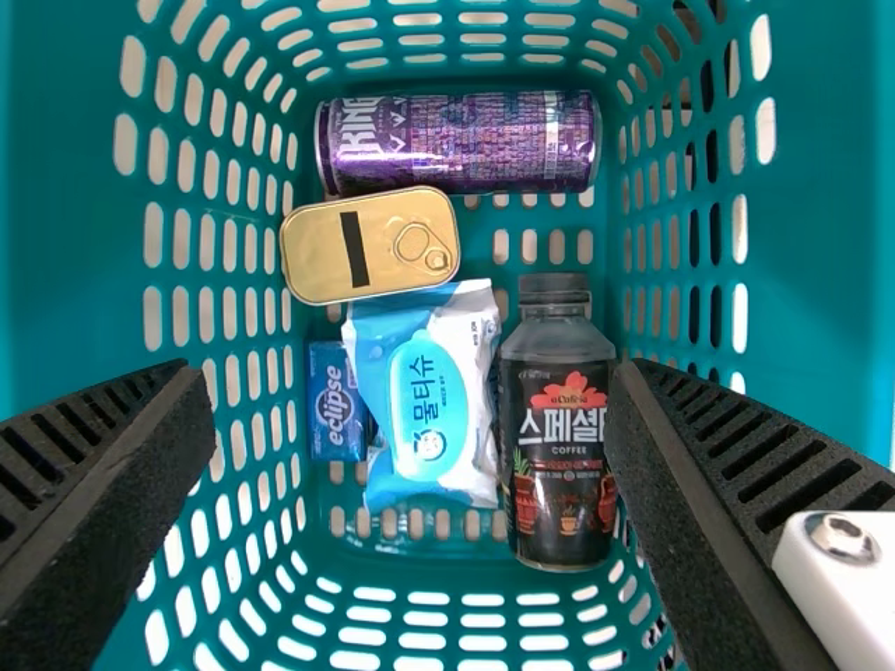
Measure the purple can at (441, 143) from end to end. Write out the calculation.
Actual size ≈ 15.3 cm
Edge pixels: (316, 146), (600, 141)
Apparent size = √((600 - 316)² + (146 - 141)²) = 284 px
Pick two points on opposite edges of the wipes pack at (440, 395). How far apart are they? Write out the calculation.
Actual size ≈ 7.2 cm
Edge pixels: (364, 400), (490, 393)
Apparent size = √((490 - 364)² + (400 - 393)²) = 126 px
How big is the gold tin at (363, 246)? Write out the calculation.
Actual size ≈ 10.1 cm
Edge pixels: (283, 260), (457, 231)
Apparent size = √((457 - 283)² + (260 - 231)²) = 176 px
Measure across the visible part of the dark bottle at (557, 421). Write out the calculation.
Actual size ≈ 16.2 cm
Edge pixels: (556, 273), (559, 569)
Apparent size = √((559 - 556)² + (569 - 273)²) = 296 px
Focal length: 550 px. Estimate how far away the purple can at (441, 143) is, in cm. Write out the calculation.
Depth = focal length · actual size / apparent size = 550 · 15.3 / 284 = 29.6 cm
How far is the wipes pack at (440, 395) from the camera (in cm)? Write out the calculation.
Depth = focal length · actual size / apparent size = 550 · 7.2 / 126 = 31.4 cm
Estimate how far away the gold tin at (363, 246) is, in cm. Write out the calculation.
Depth = focal length · actual size / apparent size = 550 · 10.1 / 176 = 31.6 cm
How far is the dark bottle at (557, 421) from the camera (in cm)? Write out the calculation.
Depth = focal length · actual size / apparent size = 550 · 16.2 / 296 = 30.1 cm
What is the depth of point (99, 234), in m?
0.192
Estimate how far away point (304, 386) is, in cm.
34.7
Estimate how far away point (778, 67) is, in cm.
18.0
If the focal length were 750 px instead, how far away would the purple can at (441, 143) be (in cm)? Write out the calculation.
Depth = focal length · actual size / apparent size = 750 · 15.3 / 284 = 40.4 cm
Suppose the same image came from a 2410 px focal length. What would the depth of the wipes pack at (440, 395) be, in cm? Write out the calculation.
Depth = focal length · actual size / apparent size = 2410 · 7.2 / 126 = 137.7 cm
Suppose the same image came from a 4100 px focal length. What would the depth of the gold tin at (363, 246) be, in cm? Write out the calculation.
Depth = focal length · actual size / apparent size = 4100 · 10.1 / 176 = 235.3 cm
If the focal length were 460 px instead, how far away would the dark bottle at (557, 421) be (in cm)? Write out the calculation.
Depth = focal length · actual size / apparent size = 460 · 16.2 / 296 = 25.2 cm
